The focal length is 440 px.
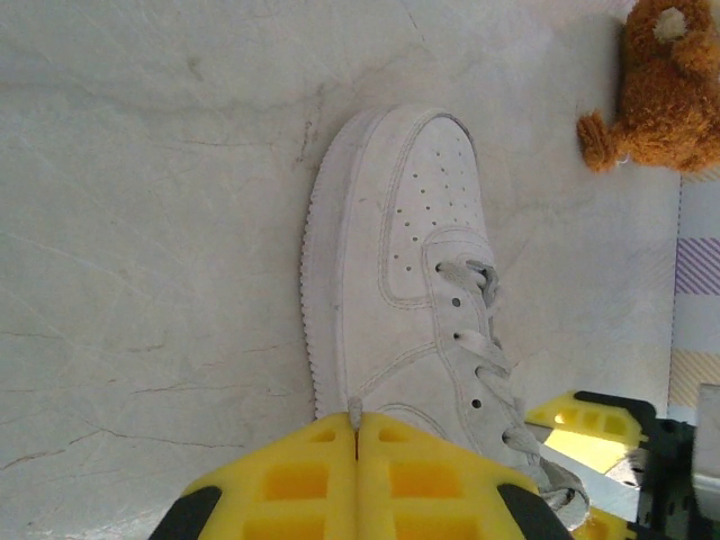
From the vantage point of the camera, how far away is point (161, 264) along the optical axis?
169mm

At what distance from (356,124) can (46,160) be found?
0.415 ft

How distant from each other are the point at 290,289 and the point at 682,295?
734 millimetres

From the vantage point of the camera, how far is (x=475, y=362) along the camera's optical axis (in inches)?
6.60

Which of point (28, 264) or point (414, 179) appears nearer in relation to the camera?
point (28, 264)

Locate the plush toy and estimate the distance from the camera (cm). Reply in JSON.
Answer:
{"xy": [658, 84], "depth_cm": 41.6}

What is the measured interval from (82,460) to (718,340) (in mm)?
816

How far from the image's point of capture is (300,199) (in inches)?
8.25

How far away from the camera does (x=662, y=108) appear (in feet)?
1.35

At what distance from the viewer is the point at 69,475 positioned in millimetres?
151

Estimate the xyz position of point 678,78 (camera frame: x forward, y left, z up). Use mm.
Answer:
(407, -303, 180)

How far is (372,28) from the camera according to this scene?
0.23 meters

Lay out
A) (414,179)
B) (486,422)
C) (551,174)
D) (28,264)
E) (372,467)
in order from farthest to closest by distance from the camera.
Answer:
(551,174) → (414,179) → (486,422) → (28,264) → (372,467)

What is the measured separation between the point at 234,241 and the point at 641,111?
433 millimetres

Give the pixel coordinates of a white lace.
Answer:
(357, 412)

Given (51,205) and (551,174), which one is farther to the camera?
(551,174)

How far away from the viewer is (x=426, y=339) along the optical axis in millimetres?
170

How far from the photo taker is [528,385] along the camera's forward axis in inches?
14.17

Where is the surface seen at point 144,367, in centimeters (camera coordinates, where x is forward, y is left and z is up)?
(16.6, 7.9, -3.6)
